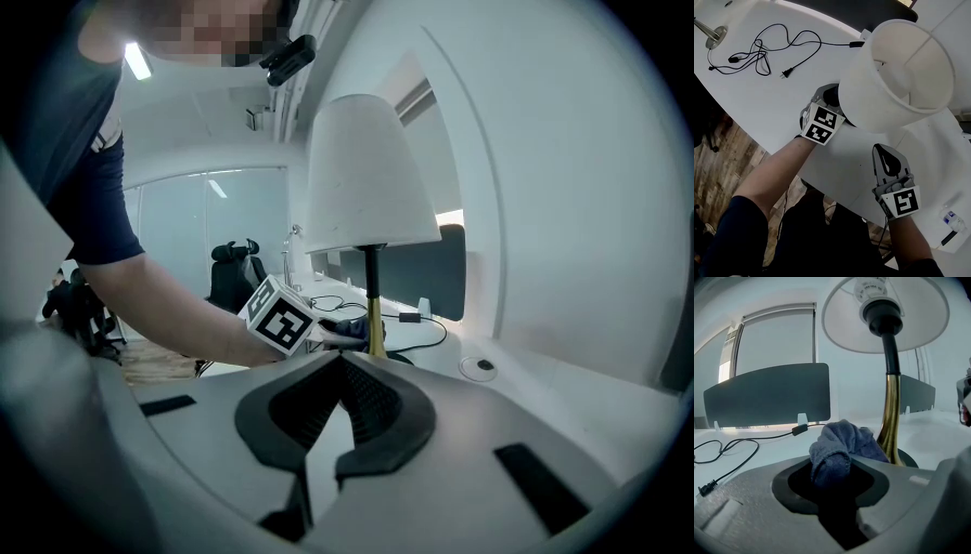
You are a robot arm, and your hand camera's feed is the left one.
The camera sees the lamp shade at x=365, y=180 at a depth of 0.125 m.
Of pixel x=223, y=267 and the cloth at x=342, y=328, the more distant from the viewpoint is pixel x=223, y=267.
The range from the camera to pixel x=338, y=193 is 0.132 m.
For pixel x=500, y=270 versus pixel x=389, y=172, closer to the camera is pixel x=389, y=172.
